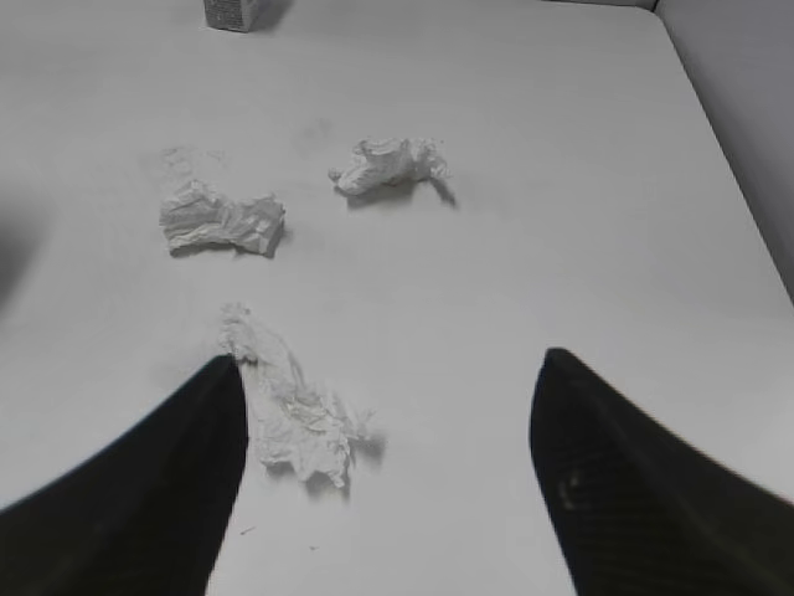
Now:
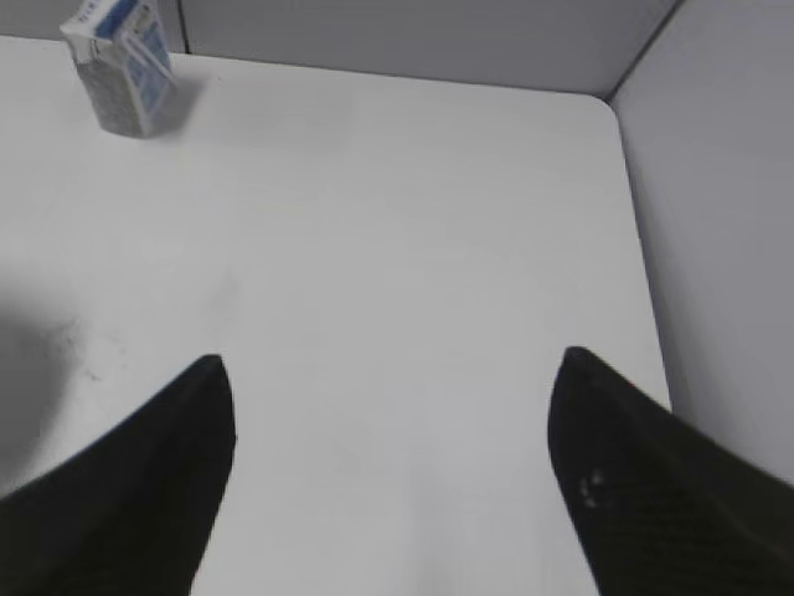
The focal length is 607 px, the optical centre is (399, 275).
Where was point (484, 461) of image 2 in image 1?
[569, 253]
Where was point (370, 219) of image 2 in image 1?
[445, 85]
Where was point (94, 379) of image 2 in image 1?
[200, 181]
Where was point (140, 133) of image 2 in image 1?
[242, 27]
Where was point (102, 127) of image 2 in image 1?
[210, 24]
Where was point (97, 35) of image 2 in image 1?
out of view
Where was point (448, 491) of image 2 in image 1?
[535, 273]
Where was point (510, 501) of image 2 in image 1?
[599, 283]
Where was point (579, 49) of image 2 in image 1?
out of view
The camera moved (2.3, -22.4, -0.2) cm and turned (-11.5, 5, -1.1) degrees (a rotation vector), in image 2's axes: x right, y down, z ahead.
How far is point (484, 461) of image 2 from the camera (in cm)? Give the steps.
Same point in image 1: (569, 253)
Lens distortion: small
Without the rotation = (569, 253) rotated by (11.5, -5, 1.1) degrees = (518, 133)
Disparity in y = 133 - 461 = -328 px
Pixels from centre = 133 - 275 = -142 px
Depth = (focal length * move down - pixels from centre * move ahead) / disparity = (607 * (-22.4) - (-142) * (-0.2)) / (-328) = (-13596.8 - 28.4) / (-328) = -13625.2 / (-328) = 41.5 cm
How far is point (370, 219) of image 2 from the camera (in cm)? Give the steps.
Same point in image 1: (445, 85)
Lens distortion: small
Without the rotation = (445, 85) rotated by (11.5, -5, 1.1) degrees = (399, -58)
Disparity in y = -58 - 219 = -277 px
Pixels from centre = -58 - 275 = -333 px
Depth = (focal length * move down - pixels from centre * move ahead) / disparity = (607 * (-22.4) - (-333) * (-0.2)) / (-277) = (-13596.8 - 66.6) / (-277) = -13663.4 / (-277) = 49.3 cm
